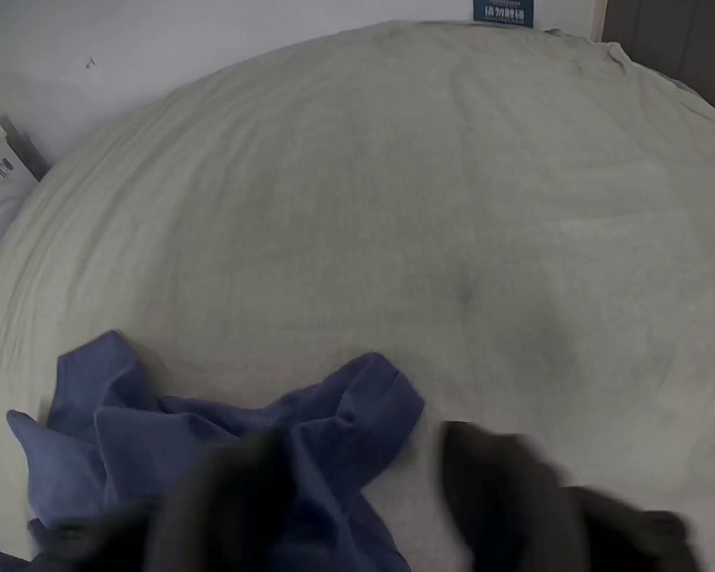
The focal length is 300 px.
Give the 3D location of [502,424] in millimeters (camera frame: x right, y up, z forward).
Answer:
(66, -63, 114)

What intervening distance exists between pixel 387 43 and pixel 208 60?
59.9 centimetres

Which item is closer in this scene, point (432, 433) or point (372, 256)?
point (432, 433)

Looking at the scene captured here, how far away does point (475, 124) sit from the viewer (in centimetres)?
22.5

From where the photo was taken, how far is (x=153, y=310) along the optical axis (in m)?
0.182

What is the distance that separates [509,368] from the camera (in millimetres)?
126

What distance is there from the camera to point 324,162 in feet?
0.740

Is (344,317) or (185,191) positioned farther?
(185,191)

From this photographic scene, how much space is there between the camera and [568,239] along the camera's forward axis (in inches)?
6.00

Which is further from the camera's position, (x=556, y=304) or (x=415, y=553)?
(x=556, y=304)

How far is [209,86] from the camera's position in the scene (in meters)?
0.489

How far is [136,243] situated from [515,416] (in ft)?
1.047

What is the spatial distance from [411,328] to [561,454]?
0.098m

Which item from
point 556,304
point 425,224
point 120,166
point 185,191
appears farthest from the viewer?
point 120,166

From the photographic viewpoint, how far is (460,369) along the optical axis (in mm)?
130

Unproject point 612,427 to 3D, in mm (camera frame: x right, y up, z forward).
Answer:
(126, -69, 97)

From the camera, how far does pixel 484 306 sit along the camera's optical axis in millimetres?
143

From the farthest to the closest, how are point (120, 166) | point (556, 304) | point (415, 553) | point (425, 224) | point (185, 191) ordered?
point (120, 166) → point (185, 191) → point (425, 224) → point (556, 304) → point (415, 553)

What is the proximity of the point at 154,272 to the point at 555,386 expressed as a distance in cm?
27.9

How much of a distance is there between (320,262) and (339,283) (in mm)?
20

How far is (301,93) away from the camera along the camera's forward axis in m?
0.324

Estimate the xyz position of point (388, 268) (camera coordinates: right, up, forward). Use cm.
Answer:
(1.8, 1.0, 16.5)

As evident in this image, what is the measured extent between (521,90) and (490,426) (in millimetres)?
347
